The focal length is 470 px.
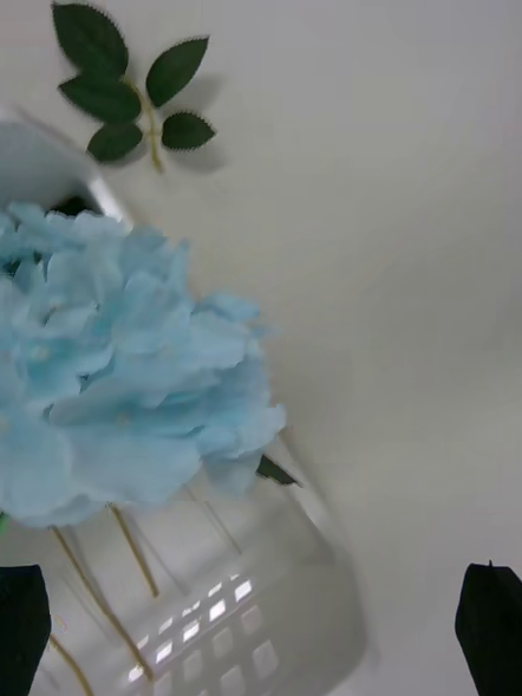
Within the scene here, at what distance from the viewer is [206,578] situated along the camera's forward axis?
344 mm

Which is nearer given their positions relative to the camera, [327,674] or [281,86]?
[327,674]

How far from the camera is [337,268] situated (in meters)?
0.379

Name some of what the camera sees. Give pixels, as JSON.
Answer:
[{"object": "blue flowers", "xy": [104, 373]}]

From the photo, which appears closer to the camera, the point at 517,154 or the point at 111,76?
the point at 111,76

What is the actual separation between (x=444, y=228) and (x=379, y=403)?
160mm

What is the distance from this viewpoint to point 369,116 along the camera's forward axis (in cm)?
38.7

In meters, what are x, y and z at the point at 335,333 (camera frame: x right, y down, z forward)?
(0.061, -0.012, 0.378)

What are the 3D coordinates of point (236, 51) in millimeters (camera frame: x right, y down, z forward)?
(-19, -237, 368)

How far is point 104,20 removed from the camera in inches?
13.43

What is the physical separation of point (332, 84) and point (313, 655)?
0.416 meters

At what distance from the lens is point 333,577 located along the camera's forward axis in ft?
1.046

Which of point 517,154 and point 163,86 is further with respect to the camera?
point 517,154

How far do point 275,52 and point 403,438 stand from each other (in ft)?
1.094

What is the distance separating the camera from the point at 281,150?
37.3cm

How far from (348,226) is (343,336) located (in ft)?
0.298

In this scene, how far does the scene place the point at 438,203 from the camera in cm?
39.7

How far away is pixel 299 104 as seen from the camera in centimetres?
37.6
